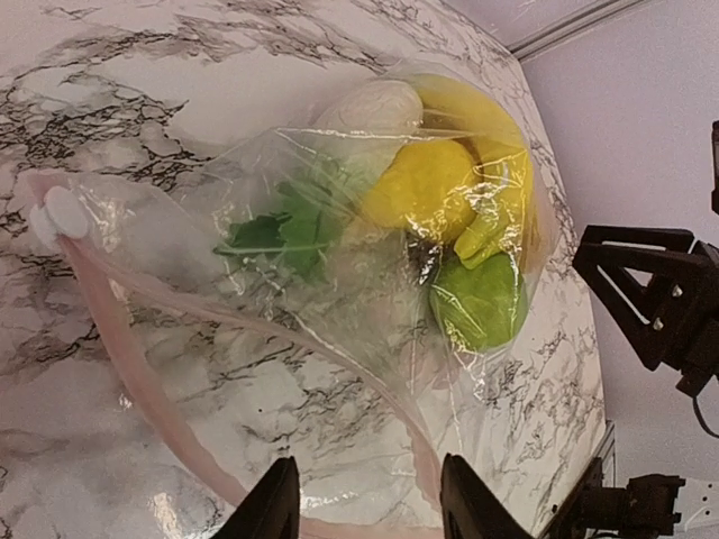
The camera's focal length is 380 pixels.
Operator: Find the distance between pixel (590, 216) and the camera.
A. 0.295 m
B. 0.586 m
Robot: B
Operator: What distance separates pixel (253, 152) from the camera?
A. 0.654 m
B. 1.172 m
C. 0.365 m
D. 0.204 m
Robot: D
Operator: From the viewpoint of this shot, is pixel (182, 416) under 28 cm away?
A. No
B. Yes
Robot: B
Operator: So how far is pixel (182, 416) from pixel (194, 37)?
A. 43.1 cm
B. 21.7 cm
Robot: B
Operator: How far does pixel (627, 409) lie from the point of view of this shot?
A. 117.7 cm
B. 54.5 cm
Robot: B
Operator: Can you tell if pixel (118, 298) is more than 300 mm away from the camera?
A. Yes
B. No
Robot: B
